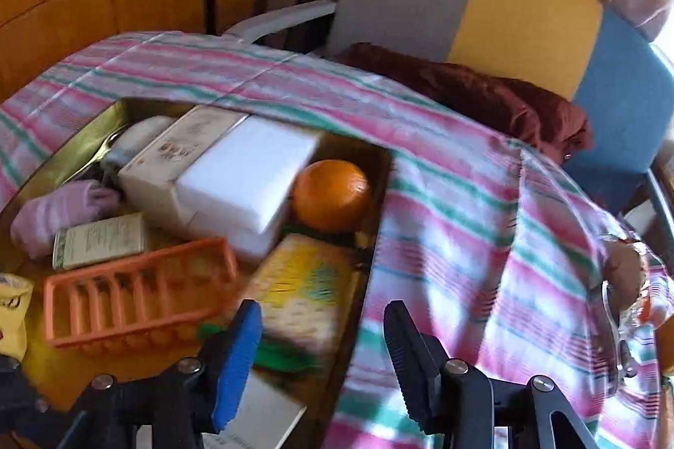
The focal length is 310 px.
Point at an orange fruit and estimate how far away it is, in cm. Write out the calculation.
Position in the image: (333, 190)
Edge pixels: (292, 196), (370, 196)
Apparent size = 370 - 292 = 78 px
Real size ≈ 4.8 cm
Distance = focal length * real size / apparent size = 310 * 4.8 / 78 = 19.1 cm
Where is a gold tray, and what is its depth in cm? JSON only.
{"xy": [319, 387], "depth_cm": 15.3}
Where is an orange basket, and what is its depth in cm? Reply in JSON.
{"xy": [139, 302], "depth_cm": 16.7}
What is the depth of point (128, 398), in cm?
6.0
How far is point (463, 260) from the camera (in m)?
0.22
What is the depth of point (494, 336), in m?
0.18
